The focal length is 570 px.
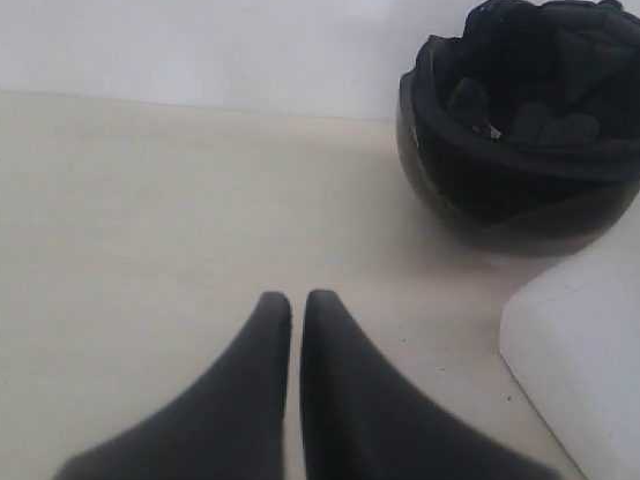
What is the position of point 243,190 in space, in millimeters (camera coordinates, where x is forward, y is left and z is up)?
(485, 66, 42)

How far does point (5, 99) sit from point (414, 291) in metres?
0.47

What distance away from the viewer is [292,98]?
0.62 metres

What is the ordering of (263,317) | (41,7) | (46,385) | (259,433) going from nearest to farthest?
(259,433) → (263,317) → (46,385) → (41,7)

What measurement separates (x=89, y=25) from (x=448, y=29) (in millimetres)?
368

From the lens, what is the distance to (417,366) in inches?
13.60

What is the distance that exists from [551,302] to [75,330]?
27.1 cm

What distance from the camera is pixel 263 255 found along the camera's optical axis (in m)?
0.41

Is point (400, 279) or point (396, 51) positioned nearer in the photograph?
point (400, 279)

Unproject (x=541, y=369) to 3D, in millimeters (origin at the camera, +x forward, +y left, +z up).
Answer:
(326, -122, -71)

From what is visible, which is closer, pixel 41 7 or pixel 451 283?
pixel 451 283

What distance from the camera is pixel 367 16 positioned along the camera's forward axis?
0.58m

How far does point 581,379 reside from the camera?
301mm

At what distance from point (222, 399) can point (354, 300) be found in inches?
12.47

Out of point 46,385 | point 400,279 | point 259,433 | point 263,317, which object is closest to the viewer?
point 259,433

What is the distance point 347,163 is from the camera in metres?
0.55

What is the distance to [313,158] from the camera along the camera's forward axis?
552 mm

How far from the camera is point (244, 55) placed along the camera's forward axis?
0.59m

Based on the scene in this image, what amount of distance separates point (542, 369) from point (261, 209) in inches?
9.46

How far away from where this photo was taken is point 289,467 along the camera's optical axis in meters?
0.30

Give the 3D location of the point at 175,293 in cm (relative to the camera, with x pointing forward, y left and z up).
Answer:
(36.8, 9.4, -3.5)

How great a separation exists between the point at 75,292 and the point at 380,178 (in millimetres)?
289

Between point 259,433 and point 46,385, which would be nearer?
point 259,433
